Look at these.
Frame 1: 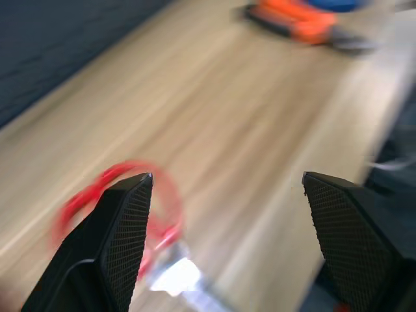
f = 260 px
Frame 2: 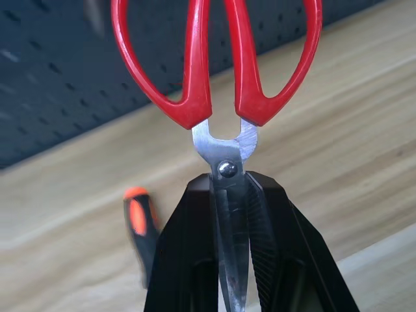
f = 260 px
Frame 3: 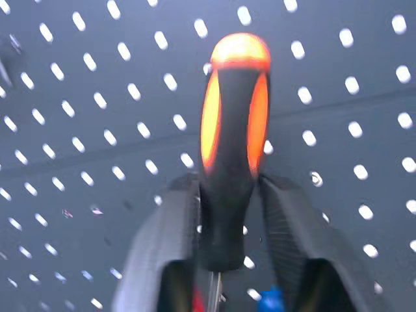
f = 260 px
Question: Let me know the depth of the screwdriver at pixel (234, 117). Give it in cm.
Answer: Around 8cm.

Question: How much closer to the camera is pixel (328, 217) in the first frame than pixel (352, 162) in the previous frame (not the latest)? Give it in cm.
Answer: 12cm.

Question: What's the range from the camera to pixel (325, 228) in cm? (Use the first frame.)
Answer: Around 9cm.

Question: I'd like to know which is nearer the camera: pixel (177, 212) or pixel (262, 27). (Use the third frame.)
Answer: Pixel (177, 212).

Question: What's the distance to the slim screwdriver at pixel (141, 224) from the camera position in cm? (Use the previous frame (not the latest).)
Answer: Around 20cm.

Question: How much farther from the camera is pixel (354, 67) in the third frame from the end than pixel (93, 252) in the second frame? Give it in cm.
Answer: 14cm.

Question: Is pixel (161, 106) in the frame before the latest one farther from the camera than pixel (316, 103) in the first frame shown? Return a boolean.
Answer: False

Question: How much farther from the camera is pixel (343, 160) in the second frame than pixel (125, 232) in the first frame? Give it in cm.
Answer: 14cm.

